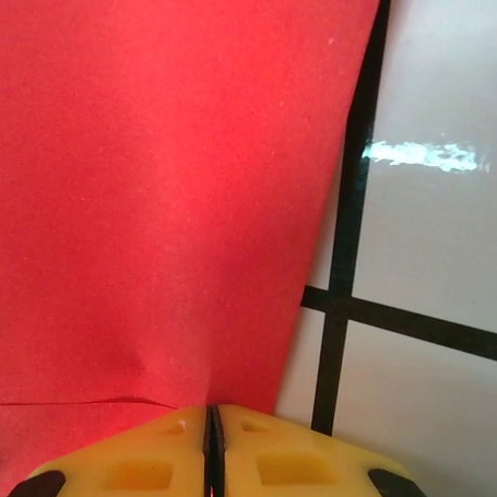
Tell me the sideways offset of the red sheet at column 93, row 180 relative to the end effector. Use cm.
2.3 cm left
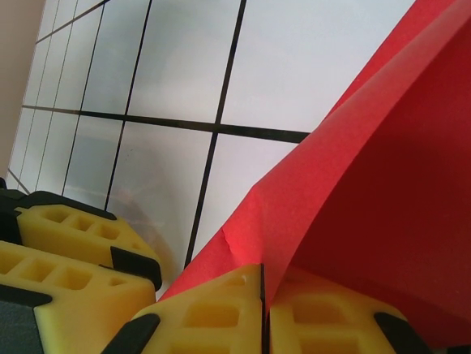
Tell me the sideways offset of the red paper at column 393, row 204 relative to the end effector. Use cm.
2.9 cm right
